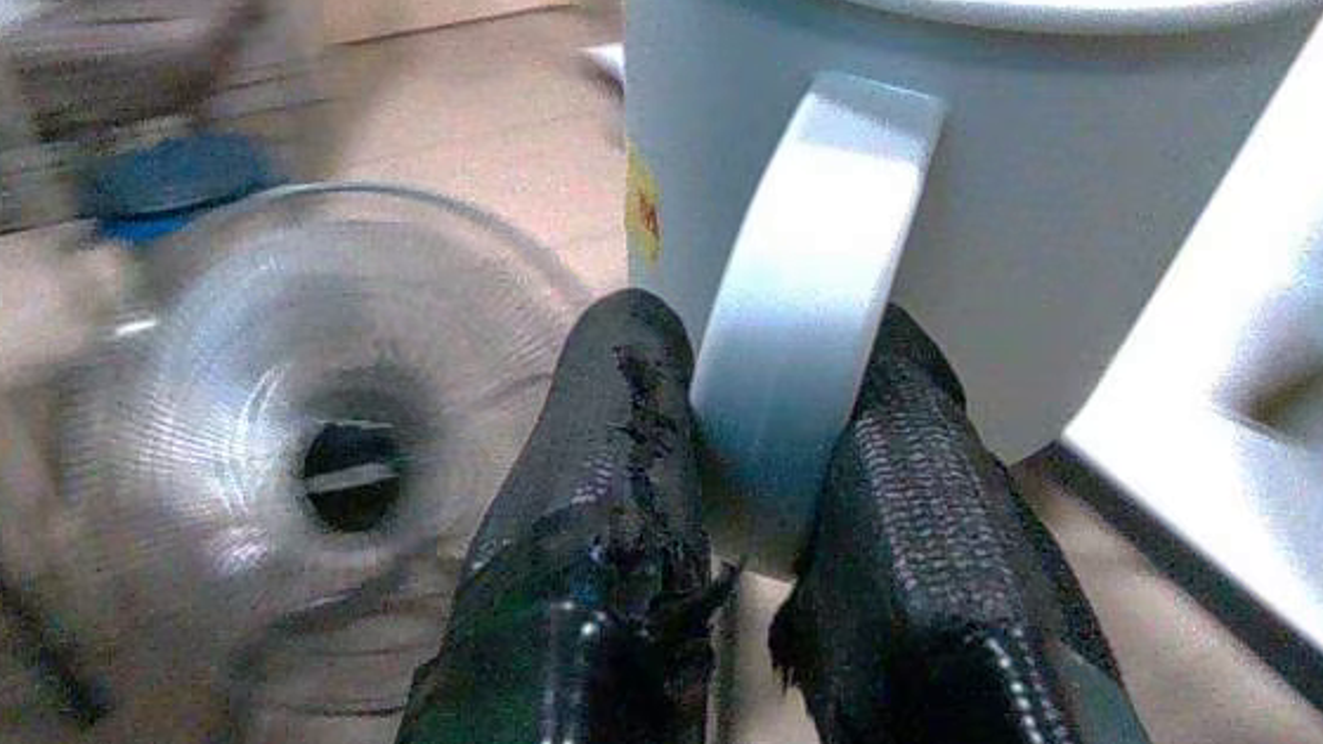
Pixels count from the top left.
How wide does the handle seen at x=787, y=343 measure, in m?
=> 0.012 meters
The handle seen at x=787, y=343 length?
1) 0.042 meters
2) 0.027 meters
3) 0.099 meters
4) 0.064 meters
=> 1
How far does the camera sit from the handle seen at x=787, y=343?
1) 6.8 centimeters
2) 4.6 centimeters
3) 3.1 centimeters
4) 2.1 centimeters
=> 1
